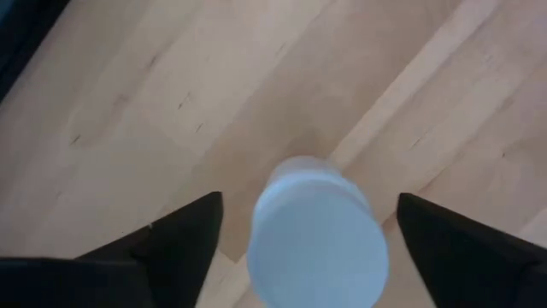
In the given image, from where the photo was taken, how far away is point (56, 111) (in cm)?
13.7

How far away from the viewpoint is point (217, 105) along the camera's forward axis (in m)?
0.13

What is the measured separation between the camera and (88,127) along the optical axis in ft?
0.45

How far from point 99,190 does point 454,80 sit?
0.18m

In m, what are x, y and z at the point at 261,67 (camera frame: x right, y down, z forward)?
(-0.007, -0.043, 0.132)

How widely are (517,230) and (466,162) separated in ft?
0.14

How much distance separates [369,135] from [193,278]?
98 millimetres

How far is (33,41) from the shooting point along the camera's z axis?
0.436ft

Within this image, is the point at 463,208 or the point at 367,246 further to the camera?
the point at 463,208

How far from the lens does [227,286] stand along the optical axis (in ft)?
0.46

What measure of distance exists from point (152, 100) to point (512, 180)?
17.9 centimetres

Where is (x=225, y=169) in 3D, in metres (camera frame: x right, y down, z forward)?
(-0.025, 0.006, 0.136)

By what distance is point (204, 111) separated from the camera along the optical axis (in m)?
0.13

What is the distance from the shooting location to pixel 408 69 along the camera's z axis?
0.13 metres

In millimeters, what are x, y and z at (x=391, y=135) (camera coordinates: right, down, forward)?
(55, -10, 132)

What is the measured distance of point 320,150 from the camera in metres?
0.13

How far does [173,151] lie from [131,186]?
1.13 inches

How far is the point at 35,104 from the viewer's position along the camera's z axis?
0.14m

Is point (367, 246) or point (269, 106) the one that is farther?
point (269, 106)

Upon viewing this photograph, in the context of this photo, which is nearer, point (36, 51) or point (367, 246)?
point (367, 246)

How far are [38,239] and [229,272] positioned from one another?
101 millimetres
